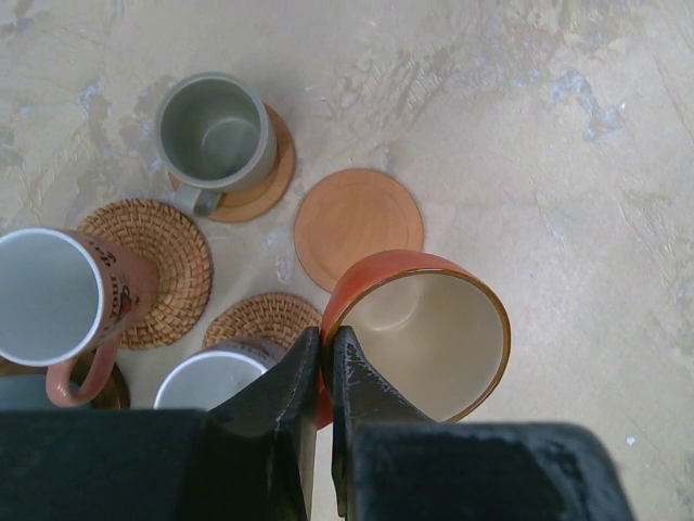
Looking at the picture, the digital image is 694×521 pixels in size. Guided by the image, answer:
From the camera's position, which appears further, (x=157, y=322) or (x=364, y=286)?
(x=157, y=322)

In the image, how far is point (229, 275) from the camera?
0.990ft

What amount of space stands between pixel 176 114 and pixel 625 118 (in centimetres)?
30.3

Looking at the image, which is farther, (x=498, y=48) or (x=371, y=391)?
(x=498, y=48)

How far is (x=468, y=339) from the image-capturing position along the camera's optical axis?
0.158 m

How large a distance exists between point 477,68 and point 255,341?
241 millimetres

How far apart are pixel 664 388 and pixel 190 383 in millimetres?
320

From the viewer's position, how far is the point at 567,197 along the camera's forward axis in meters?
0.298

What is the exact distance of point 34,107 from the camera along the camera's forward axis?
0.990 feet

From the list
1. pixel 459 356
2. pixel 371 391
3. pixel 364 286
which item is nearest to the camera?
pixel 371 391

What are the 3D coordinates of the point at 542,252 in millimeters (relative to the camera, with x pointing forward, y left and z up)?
(299, -135, 8)

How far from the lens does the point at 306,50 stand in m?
0.299

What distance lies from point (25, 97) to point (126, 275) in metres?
0.181

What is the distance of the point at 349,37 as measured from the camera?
0.298 meters

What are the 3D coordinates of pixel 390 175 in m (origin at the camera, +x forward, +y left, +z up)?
(0.299, -0.027, 0.063)

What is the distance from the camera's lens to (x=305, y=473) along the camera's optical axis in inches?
3.22

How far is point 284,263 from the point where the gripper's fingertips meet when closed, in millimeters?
160

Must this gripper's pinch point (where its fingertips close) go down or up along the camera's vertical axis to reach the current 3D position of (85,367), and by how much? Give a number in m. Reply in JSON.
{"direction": "down", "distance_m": 0.046}

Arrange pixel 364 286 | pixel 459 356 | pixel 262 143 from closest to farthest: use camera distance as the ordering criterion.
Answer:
pixel 364 286, pixel 459 356, pixel 262 143

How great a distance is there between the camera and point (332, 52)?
0.979 ft

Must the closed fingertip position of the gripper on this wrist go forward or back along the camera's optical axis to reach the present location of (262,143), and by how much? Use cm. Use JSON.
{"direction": "forward", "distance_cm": 9.2}

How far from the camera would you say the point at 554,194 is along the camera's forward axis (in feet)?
0.978

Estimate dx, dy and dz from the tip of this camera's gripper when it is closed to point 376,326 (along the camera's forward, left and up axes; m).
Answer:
(0.039, -0.019, -0.003)

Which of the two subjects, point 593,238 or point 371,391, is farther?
point 593,238

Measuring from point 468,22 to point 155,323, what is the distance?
309mm

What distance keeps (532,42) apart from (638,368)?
0.801ft

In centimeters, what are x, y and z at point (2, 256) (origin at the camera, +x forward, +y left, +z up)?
(21.2, 17.8, 0.4)
